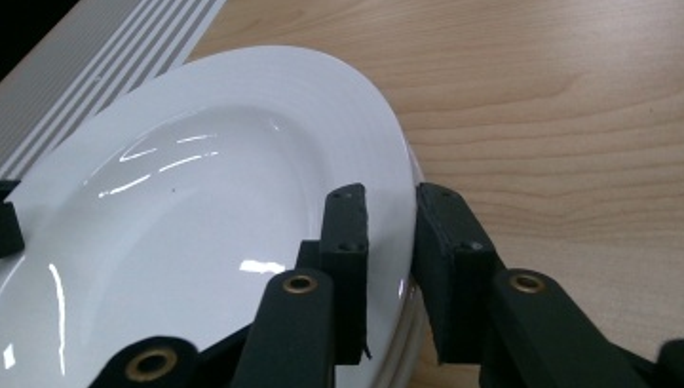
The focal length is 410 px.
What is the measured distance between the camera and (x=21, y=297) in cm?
18.6

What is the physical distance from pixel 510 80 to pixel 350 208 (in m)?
0.144

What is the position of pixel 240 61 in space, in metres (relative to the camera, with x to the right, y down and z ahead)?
(-0.048, -0.063, 0.198)

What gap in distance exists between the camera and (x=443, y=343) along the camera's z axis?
0.076 m

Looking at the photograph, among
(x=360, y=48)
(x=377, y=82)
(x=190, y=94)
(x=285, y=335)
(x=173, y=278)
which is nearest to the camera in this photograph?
(x=285, y=335)

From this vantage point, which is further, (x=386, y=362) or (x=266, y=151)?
(x=266, y=151)

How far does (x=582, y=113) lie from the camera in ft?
0.552

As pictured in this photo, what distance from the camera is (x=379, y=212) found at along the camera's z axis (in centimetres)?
10.4

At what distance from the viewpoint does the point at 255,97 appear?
0.184 m

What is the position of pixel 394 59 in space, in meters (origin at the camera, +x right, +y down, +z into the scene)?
(0.030, -0.077, 0.236)

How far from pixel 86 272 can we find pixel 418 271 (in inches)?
6.81

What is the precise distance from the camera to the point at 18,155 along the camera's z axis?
361 millimetres

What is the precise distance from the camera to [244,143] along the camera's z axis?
0.621 ft

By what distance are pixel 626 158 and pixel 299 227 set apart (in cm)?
12.7

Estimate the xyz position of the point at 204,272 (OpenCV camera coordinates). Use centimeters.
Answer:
(-5.8, 3.3, 17.6)

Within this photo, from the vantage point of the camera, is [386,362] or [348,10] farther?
[348,10]

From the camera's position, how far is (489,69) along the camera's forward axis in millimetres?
203

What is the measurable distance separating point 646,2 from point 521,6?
0.057m

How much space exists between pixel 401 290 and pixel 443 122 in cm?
12.5

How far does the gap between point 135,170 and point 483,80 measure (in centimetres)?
17.7

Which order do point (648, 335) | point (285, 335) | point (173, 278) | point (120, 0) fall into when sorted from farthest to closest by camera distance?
1. point (120, 0)
2. point (173, 278)
3. point (648, 335)
4. point (285, 335)

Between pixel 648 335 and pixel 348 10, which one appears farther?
pixel 348 10

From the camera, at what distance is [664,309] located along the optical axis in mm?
120
